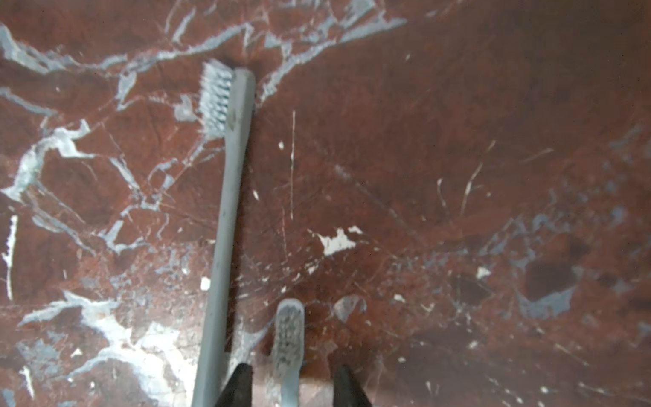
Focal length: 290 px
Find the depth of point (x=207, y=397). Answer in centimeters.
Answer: About 9.9 cm.
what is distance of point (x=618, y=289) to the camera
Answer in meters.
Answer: I'd say 0.112 m.
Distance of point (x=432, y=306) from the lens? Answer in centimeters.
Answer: 10.9 cm from the camera.
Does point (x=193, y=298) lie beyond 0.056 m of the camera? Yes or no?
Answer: Yes.
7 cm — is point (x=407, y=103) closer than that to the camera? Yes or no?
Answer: No.
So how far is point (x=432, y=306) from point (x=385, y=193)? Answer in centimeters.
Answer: About 4.2 cm.
